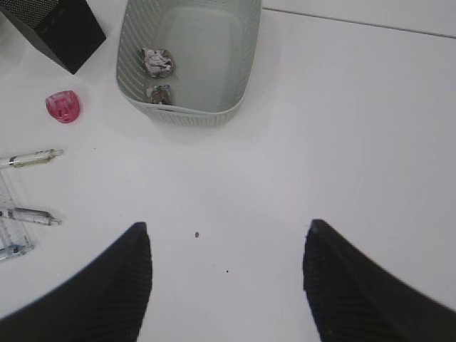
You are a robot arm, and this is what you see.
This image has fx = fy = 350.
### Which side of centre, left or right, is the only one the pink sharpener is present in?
left

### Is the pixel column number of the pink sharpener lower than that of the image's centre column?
yes

